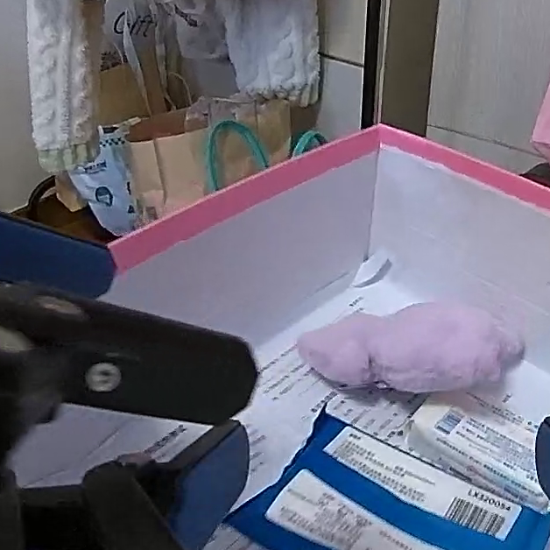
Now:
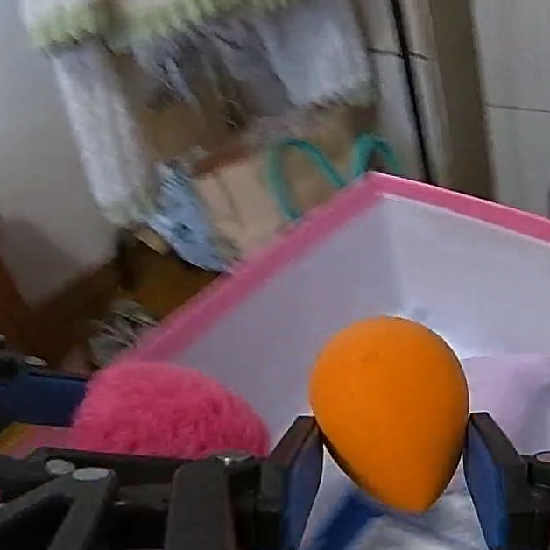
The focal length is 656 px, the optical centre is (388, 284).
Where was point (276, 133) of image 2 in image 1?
[217, 112]
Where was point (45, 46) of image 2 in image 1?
out of view
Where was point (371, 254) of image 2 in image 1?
[360, 200]
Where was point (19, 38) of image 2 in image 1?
out of view
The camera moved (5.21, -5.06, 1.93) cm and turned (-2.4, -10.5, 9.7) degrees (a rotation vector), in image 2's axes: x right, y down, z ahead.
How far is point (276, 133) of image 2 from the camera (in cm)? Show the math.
In image 1: (217, 112)
Lens distortion: too large to triangulate
Estimated depth ≈ 118.1 cm
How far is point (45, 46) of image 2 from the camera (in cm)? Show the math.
In image 1: out of view, so can't triangulate
Estimated depth ≈ 82.4 cm
